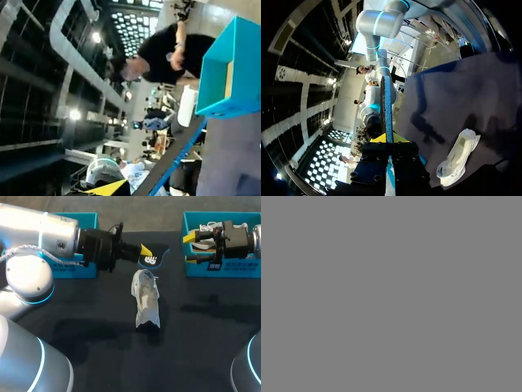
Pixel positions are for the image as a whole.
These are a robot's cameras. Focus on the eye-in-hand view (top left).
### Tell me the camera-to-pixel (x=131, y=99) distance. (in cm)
799.6cm

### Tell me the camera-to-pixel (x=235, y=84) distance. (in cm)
42.6cm

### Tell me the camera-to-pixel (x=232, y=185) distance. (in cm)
52.9cm

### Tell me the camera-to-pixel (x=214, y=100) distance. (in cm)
77.9cm

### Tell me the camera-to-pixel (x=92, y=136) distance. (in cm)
789.7cm

